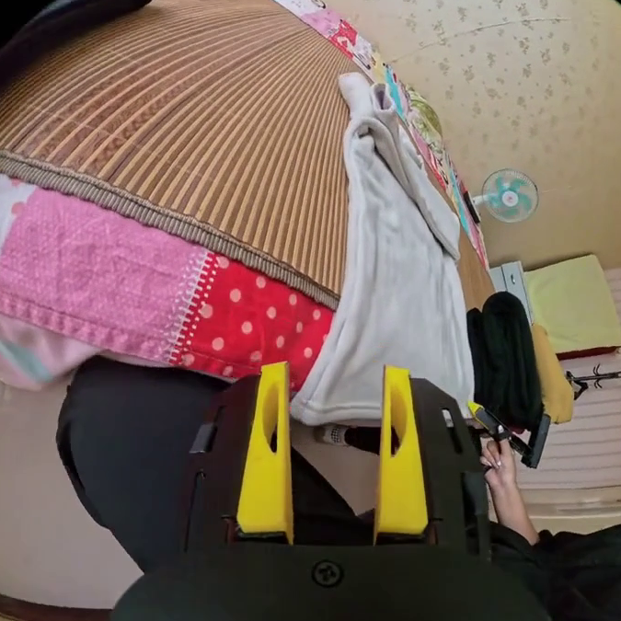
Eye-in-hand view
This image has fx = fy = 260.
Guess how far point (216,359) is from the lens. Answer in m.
0.250 metres
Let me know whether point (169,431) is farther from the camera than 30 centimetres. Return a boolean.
false
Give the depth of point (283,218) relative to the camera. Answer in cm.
32.3 centimetres
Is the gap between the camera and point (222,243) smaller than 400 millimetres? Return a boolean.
true
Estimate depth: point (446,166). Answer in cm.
178.2 centimetres
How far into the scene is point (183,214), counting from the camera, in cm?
23.7 centimetres
